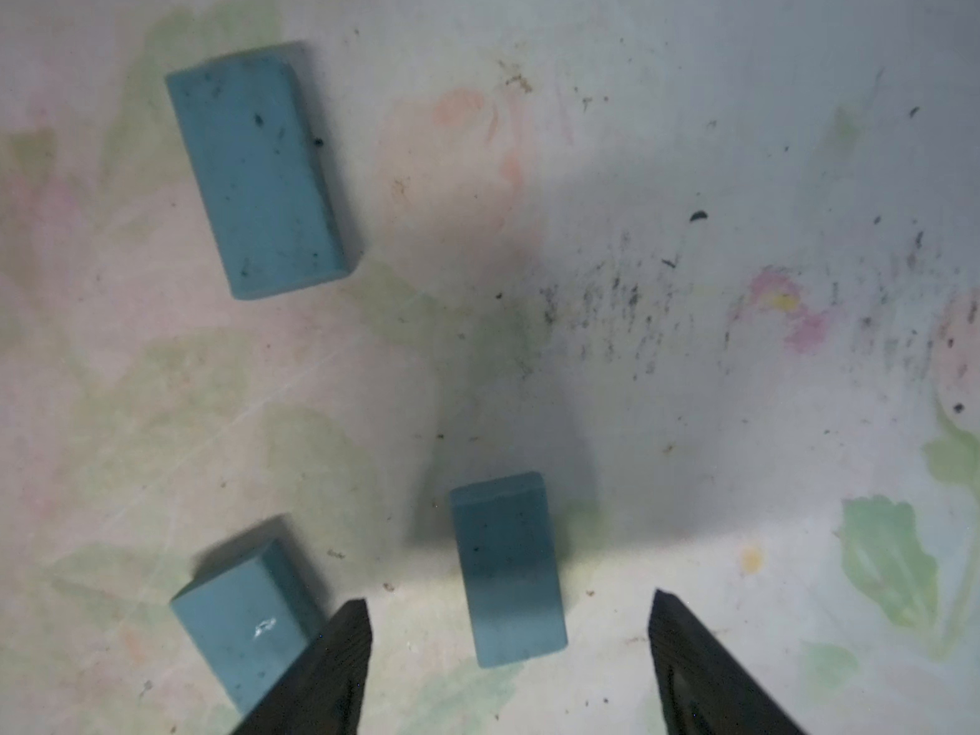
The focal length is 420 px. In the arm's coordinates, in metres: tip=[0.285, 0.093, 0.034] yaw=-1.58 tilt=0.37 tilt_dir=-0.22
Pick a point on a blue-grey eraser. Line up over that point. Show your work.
Blue-grey eraser: at (246, 611)
Where the gripper would land: (496, 574)
Error right in the image: about -0.062 m
Error up in the image: about -0.006 m
Image right, in the arm's axes = (cos(yaw), sin(yaw)) = (cos(-1.58), sin(-1.58)) = (-0.009, -1.000)
Image up, in the arm's axes = (-sin(yaw), cos(yaw)) = (1.000, -0.009)
Move = error right * image right + error up * image up = -0.062 * (-0.009, -1.000) + (-0.006) * (1.000, -0.009) = (-0.005, 0.062) m
New position = tip + move = (0.285, 0.093) + (-0.005, 0.062) = (0.280, 0.155) m
Length of the move = sqrt((-0.005)^2 + 0.062^2) = 0.062 m
Already lined up (within 0.02 m)? 0.062 >= 0.02, so no
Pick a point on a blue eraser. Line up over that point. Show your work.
Blue eraser: at (500, 510)
Where the gripper would land: (496, 574)
Error right in the image: about 0.001 m
Error up in the image: about 0.017 m
Image right, in the arm's axes = (cos(yaw), sin(yaw)) = (cos(-1.58), sin(-1.58)) = (-0.009, -1.000)
Image up, in the arm's axes = (-sin(yaw), cos(yaw)) = (1.000, -0.009)
Move = error right * image right + error up * image up = 0.001 * (-0.009, -1.000) + 0.017 * (1.000, -0.009) = (0.017, -0.001) m
New position = tip + move = (0.285, 0.093) + (0.017, -0.001) = (0.302, 0.092) m
Length of the move = sqrt(0.017^2 + (-0.001)^2) = 0.017 m
Already lined up (within 0.02 m)? 0.017 < 0.02, so yes
